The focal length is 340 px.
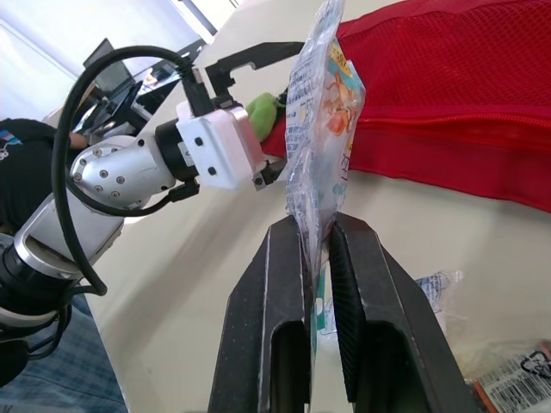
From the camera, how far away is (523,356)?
0.436 ft

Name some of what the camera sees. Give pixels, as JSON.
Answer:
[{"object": "clear packet", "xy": [324, 102]}]

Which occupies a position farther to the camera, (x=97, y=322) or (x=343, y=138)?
(x=97, y=322)

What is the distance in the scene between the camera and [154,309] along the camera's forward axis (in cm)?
31.9

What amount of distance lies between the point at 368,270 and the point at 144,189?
0.729ft

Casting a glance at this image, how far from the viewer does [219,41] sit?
62.6 centimetres

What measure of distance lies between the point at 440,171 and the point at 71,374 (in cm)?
75.8

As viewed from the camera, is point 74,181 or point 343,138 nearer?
point 343,138

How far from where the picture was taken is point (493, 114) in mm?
176

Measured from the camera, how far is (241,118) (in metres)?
0.203

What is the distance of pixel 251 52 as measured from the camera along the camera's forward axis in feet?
0.802

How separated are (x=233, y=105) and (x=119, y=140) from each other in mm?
100

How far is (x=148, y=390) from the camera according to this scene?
26.7 cm

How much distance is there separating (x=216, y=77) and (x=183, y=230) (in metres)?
0.172

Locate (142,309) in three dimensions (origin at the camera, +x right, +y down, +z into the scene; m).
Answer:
(-0.136, 0.104, 0.333)

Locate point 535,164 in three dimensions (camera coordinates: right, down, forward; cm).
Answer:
(12.3, -2.0, 16.0)

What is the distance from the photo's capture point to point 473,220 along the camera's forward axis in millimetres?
176
